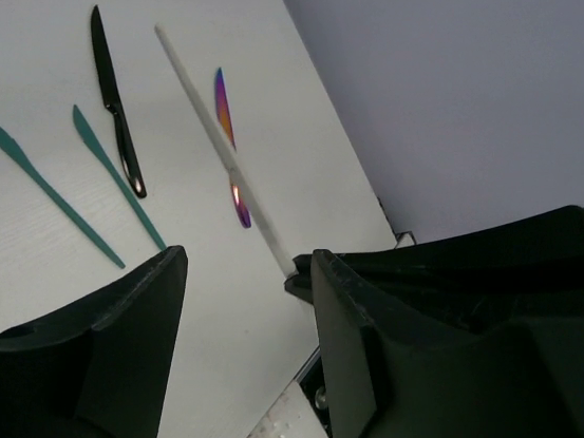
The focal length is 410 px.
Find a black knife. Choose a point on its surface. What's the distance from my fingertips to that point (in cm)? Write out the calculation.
Where the fingertips would meet: pixel (248, 256), depth ~ 14.9 cm
Black knife: pixel (102, 57), depth ~ 43.3 cm
Forward = object depth - fingertip depth = 43.3 - 14.9 = 28.4 cm
Right of the fingertips ~ -16.5 cm
Down from the fingertips ~ -17.7 cm
Distance = sqrt(forward**2 + right**2 + down**2) = sqrt(28.4**2 + (-16.5)**2 + (-17.7)**2) = 37.3 cm
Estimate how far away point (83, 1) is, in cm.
43.4
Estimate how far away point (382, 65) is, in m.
0.67
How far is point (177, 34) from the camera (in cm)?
50.9
